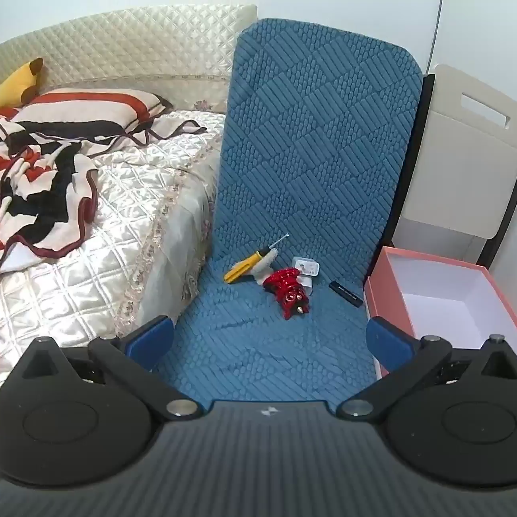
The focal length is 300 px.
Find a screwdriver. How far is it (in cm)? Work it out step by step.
Pixel: (243, 266)
Opposite edges: (224, 279), (278, 243)
Span in pixels = sqrt((278 - 224)^2 + (279 - 243)^2) = 65 px
Real span: about 14.1 cm
Distance from the camera = focal length * real span / span in pixels = 300 * 14.1 / 65 = 65.1 cm
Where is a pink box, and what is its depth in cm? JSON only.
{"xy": [424, 293], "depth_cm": 65.9}
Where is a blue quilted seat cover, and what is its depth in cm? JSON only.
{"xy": [323, 103], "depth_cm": 49.5}
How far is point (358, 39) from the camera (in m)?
0.424
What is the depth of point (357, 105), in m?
0.487
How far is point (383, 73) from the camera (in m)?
0.448
